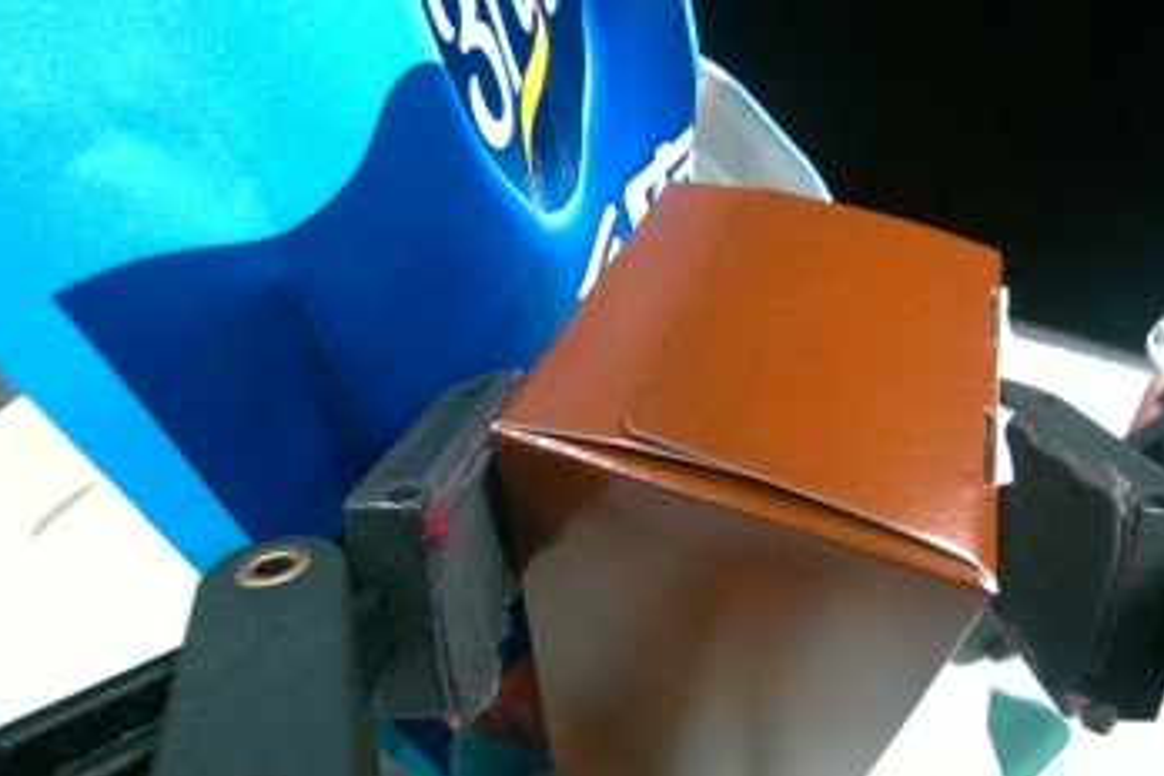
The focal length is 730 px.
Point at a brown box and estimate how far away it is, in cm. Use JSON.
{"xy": [747, 449], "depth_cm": 7.4}
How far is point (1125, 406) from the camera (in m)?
0.360
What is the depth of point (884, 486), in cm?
7.2
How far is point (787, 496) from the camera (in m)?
0.072
